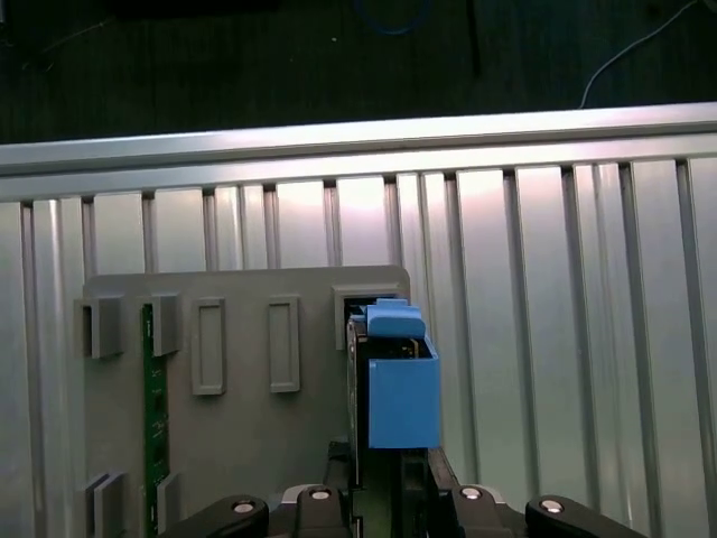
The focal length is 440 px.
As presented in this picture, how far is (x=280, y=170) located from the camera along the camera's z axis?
0.948 ft

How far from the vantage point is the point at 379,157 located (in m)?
0.29

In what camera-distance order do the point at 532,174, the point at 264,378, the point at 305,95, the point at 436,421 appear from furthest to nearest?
the point at 305,95
the point at 532,174
the point at 264,378
the point at 436,421

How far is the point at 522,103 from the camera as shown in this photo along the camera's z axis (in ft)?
3.69

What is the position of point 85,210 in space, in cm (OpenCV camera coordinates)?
(-17.9, -4.2, 28.7)

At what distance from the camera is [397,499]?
129 millimetres

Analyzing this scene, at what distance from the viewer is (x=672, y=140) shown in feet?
0.98

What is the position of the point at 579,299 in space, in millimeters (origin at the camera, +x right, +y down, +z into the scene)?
(147, 17, 294)

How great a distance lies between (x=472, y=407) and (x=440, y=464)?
0.17m

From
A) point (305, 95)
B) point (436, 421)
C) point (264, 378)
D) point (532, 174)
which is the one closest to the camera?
point (436, 421)

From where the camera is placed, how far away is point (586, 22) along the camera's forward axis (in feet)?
3.75

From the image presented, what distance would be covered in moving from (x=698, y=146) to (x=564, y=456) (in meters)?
0.23

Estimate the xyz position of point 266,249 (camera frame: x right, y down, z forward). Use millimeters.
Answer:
(-60, -16, 287)

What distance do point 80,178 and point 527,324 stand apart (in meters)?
0.31

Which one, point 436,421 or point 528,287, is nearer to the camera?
point 436,421

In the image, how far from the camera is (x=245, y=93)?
3.642 ft

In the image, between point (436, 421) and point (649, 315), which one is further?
point (649, 315)

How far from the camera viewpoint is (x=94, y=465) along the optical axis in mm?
274

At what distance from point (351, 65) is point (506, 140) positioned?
939 mm

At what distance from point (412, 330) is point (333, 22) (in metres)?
1.19

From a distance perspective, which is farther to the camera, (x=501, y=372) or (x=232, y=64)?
(x=232, y=64)

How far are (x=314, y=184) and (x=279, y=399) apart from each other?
139mm

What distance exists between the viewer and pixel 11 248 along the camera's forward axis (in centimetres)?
28.2
